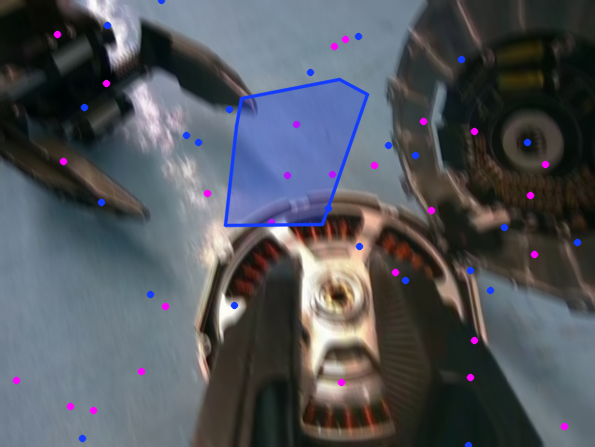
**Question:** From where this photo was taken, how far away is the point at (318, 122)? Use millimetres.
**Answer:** 225

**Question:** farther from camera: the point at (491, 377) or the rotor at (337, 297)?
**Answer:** rotor at (337, 297)

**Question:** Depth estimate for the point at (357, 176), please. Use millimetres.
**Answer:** 199

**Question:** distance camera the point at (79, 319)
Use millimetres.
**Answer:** 158

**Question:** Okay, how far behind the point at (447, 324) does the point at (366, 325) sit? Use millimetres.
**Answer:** 39

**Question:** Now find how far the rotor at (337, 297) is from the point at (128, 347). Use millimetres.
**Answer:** 93

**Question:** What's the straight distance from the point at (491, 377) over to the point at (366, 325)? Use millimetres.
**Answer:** 50

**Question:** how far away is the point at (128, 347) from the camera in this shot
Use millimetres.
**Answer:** 151

